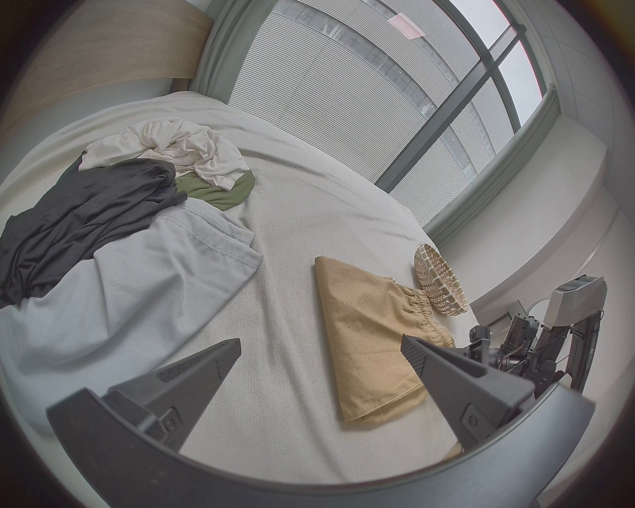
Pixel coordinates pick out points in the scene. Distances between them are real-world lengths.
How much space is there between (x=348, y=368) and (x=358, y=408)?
0.051 metres

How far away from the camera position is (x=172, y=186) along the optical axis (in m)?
0.204

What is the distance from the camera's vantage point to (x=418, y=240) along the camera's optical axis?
2.866 feet

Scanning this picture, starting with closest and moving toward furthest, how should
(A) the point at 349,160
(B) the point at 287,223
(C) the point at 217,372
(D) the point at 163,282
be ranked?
1. (C) the point at 217,372
2. (D) the point at 163,282
3. (B) the point at 287,223
4. (A) the point at 349,160

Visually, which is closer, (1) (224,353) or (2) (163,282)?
(1) (224,353)

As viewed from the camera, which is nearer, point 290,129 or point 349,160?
point 290,129

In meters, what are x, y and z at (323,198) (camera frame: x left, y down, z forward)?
(-0.019, -0.168, 0.500)

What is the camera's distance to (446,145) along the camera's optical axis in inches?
40.78

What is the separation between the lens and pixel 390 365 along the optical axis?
196mm

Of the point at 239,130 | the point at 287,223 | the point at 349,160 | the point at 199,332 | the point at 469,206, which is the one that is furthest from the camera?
the point at 469,206

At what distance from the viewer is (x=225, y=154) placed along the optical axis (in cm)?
29.5

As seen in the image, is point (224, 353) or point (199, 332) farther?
point (199, 332)

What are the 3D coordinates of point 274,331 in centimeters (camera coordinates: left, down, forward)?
(5.2, 9.4, 19.4)

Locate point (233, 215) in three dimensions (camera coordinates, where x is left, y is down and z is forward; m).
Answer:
(0.145, -0.068, 0.276)

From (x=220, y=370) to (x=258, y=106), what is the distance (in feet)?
4.319

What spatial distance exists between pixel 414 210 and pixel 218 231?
1.750 meters

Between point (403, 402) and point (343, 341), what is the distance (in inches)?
4.97

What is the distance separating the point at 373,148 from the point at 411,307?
4.263 feet

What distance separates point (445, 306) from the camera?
0.417 m

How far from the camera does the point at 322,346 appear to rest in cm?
21.7

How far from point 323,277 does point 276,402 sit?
0.183m

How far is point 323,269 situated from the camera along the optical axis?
0.913ft

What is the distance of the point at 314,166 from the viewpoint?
64.1 centimetres
